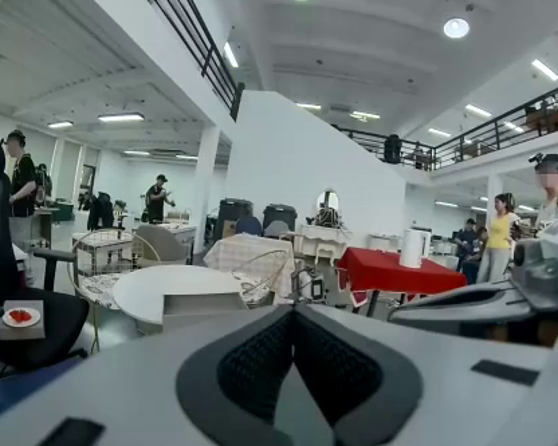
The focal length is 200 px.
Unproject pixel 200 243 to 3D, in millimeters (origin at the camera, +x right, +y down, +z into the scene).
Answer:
(-1430, 376, 3596)

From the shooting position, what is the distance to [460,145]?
415.6 centimetres

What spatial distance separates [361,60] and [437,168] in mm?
4119

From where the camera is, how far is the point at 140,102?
295.8cm

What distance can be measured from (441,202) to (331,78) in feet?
19.820

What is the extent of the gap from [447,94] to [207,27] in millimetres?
6836

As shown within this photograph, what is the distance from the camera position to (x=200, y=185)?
341.9 centimetres

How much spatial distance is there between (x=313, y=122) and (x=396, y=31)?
11.715 feet

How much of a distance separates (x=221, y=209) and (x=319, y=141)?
2.479 meters

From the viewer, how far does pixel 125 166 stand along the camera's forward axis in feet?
19.484

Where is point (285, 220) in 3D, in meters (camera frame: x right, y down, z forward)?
(0.104, -0.046, 3.529)

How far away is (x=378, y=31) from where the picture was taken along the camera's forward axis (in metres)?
3.569

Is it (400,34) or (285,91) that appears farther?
(285,91)

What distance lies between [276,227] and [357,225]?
185.7 cm

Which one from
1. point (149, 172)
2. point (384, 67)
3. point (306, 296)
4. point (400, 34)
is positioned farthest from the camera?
point (149, 172)

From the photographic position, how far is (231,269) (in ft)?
5.637

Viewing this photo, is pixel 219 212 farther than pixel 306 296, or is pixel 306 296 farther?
pixel 219 212

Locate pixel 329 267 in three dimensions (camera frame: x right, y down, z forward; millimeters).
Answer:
(976, 877, 3860)

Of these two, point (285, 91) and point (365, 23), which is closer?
point (365, 23)

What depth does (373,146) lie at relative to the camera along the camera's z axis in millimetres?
5682

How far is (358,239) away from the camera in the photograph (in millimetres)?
4103

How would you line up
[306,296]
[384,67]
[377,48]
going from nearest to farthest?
[306,296]
[377,48]
[384,67]

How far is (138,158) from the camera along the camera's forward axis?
5.925m
